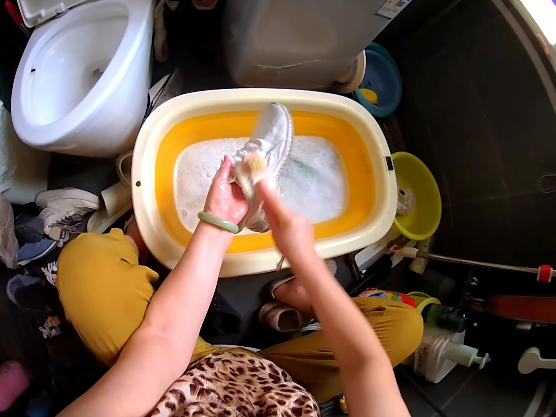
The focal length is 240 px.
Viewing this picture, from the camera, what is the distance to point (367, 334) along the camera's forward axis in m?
0.32

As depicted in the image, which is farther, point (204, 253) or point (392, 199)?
point (392, 199)

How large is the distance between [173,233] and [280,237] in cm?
27.8

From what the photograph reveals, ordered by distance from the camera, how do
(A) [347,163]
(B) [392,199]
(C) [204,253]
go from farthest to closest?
(A) [347,163] > (B) [392,199] > (C) [204,253]

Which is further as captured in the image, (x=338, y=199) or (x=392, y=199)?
(x=338, y=199)

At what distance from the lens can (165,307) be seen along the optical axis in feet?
0.93

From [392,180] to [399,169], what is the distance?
0.26m

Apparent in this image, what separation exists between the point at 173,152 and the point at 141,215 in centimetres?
23.5

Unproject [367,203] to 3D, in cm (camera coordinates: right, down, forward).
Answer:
(30.6, -1.7, 76.2)

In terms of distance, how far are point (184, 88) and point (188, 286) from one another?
2.299 ft

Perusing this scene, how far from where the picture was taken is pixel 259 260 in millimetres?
535

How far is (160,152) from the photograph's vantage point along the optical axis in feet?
1.83

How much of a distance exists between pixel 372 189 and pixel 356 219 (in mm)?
117

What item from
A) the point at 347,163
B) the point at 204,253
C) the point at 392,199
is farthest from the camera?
the point at 347,163

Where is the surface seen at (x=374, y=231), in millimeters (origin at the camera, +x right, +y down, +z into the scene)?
(290, 69, 662)

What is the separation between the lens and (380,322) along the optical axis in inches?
15.60

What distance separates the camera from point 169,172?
2.024ft

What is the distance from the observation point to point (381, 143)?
71.4 cm

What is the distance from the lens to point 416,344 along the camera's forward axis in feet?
1.21

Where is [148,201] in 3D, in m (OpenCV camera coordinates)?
(-0.301, -0.017, 0.488)

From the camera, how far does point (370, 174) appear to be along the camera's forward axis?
0.76m

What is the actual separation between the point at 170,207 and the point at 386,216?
2.092ft
